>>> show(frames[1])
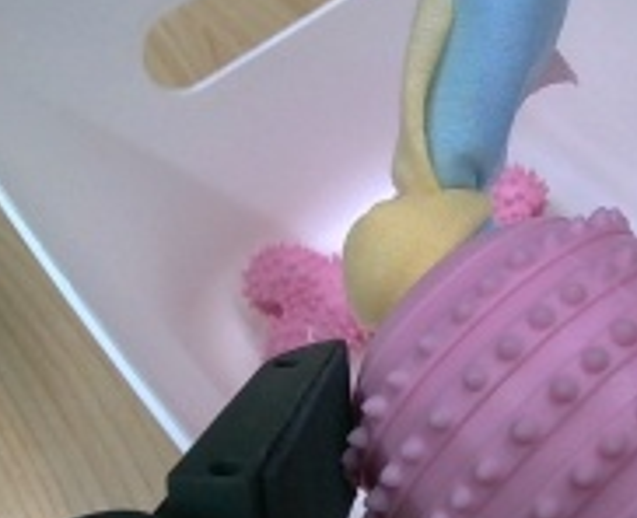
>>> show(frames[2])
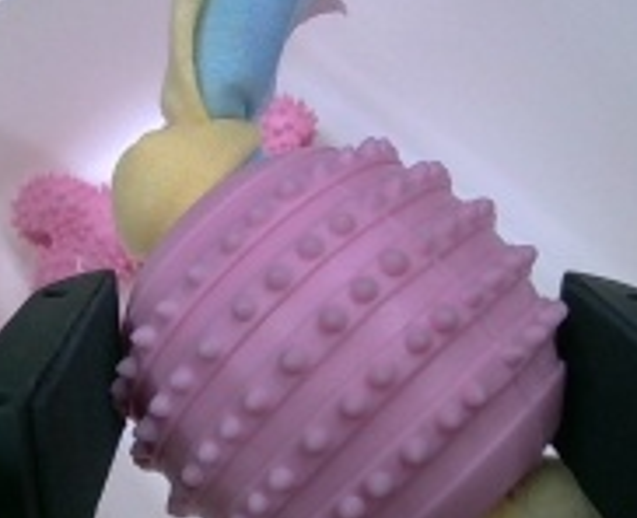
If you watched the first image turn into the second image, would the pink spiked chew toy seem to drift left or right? Left
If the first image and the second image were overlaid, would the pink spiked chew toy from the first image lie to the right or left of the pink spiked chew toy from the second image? Right
